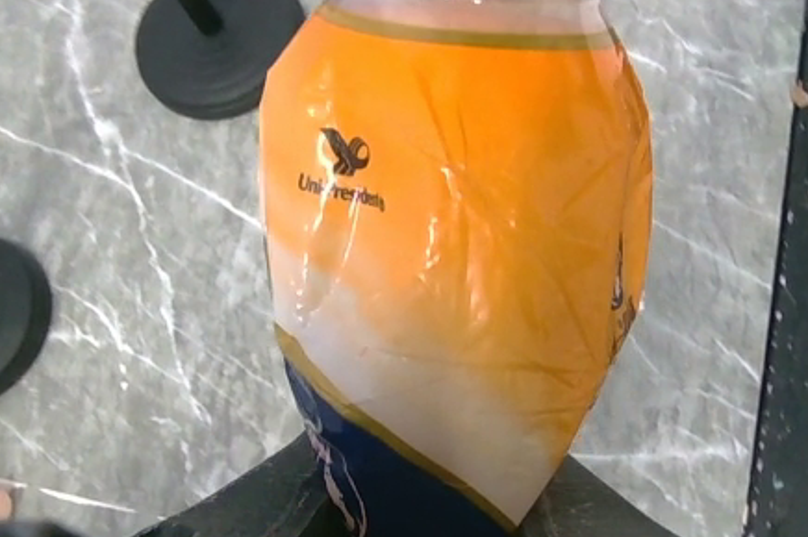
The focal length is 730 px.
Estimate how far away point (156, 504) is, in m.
0.412
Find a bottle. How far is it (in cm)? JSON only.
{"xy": [456, 136], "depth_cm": 7.5}
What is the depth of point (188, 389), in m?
0.427
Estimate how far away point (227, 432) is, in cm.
41.8
